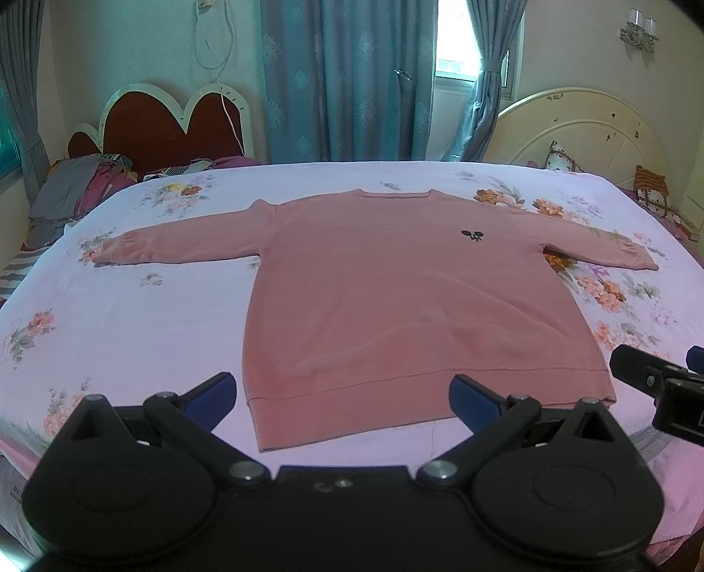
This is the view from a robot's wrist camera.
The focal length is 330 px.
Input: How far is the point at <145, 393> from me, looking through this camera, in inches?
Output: 13.0 inches
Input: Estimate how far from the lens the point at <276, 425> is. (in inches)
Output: 12.4 inches
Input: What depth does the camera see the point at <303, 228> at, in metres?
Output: 0.598 metres
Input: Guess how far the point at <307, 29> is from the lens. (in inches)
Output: 46.0 inches
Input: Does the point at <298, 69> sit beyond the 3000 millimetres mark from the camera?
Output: No
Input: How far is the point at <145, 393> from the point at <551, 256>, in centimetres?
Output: 70.4 centimetres
